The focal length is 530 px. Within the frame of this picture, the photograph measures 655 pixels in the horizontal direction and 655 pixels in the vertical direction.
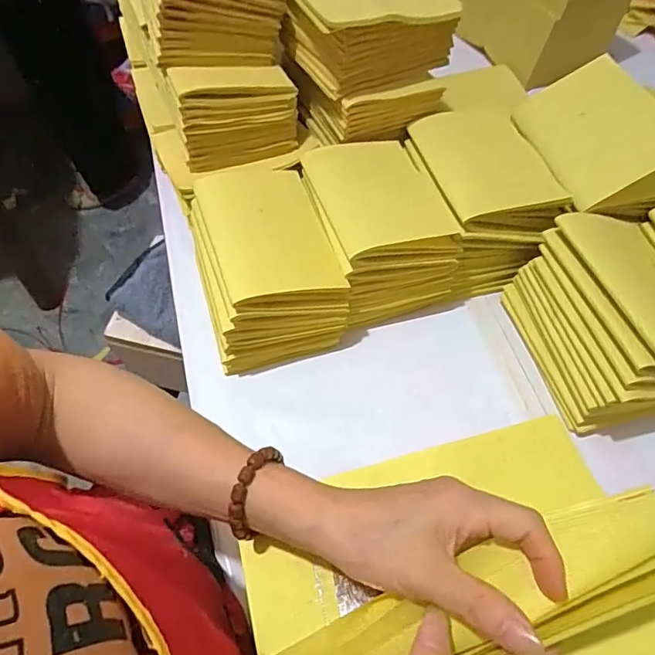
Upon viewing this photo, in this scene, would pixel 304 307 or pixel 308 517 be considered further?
pixel 304 307

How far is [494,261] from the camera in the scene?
547 millimetres

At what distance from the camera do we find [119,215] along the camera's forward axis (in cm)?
187.2

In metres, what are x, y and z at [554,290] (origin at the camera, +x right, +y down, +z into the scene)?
(0.217, -0.036, 0.506)

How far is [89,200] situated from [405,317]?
5.518 feet

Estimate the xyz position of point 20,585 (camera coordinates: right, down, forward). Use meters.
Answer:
(-0.095, 0.079, 0.163)

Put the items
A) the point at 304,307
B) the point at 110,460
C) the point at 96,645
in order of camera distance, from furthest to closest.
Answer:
the point at 304,307 → the point at 110,460 → the point at 96,645

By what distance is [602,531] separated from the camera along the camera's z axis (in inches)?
10.60

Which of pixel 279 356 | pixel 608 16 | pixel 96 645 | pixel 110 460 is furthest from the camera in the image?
pixel 608 16

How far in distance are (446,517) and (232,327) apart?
0.856 feet

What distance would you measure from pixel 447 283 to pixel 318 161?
0.619 ft

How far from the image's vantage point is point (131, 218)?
1842 millimetres

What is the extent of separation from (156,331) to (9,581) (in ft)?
2.091

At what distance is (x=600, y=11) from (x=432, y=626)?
2.731ft

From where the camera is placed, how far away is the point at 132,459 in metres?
0.299

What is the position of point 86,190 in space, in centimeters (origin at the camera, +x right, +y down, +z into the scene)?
(-86.3, -49.0, 188.9)

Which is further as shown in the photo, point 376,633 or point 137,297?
point 137,297

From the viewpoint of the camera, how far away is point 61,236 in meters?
1.684

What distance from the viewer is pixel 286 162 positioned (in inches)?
22.35

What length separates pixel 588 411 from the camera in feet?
1.504

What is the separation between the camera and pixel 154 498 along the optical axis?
31.0 centimetres

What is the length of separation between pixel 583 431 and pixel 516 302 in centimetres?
14.6

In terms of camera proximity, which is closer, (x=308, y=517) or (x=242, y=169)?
(x=308, y=517)
